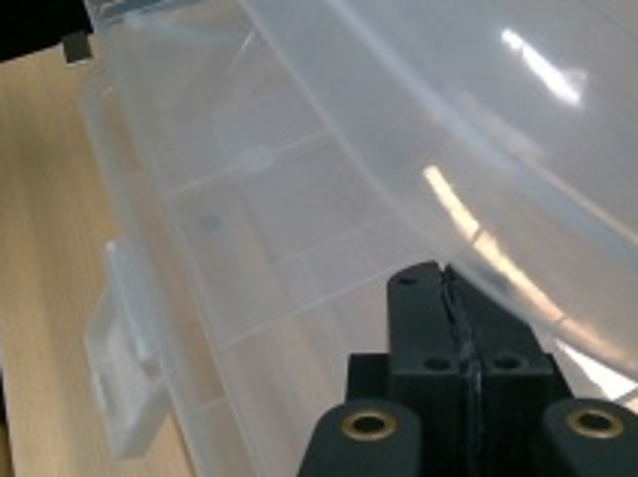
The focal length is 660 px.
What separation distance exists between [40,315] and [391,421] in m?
0.349

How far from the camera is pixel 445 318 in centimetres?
9.3

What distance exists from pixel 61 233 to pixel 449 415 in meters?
0.387

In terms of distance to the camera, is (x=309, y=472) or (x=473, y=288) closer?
(x=309, y=472)

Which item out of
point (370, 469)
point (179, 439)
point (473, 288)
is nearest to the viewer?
point (370, 469)

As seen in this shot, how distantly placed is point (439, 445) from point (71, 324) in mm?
329

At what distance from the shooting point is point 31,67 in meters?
0.565

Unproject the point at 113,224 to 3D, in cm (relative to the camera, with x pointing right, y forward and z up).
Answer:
(-12.5, 42.1, 0.8)

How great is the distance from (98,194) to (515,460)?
1.338 ft

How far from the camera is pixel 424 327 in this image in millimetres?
89

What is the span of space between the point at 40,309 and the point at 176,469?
139 mm

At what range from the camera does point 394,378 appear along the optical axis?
7.8 cm

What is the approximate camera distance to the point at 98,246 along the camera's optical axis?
410mm

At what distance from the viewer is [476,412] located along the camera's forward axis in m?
0.079

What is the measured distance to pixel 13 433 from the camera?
0.329 metres

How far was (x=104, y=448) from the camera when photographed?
31.5cm

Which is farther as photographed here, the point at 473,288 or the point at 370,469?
the point at 473,288

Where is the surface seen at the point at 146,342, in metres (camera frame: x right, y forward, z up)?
(-0.057, 0.226, -0.035)

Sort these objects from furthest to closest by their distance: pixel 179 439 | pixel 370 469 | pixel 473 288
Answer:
pixel 179 439, pixel 473 288, pixel 370 469

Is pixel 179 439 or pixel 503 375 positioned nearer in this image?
pixel 503 375

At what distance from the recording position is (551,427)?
0.067 meters

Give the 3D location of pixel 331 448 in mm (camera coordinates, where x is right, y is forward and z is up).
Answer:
(1, 66, -21)
